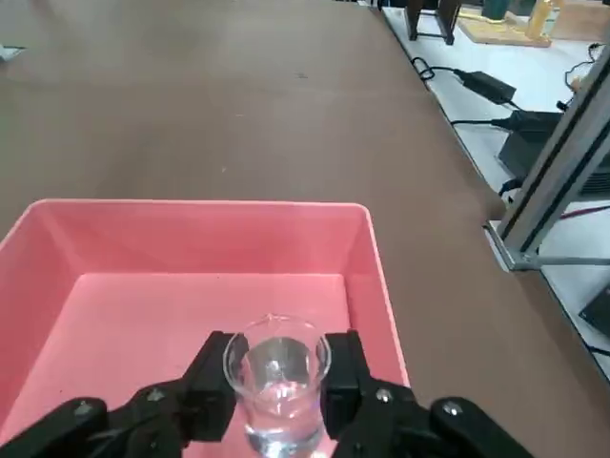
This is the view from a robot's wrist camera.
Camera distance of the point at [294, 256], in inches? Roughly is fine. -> 16 in.
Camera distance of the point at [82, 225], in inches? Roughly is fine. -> 14 in.
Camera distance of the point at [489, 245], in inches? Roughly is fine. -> 19 in.
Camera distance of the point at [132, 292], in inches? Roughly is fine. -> 16 in.
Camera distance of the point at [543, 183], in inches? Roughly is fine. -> 16 in.
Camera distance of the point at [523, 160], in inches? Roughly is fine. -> 22 in.
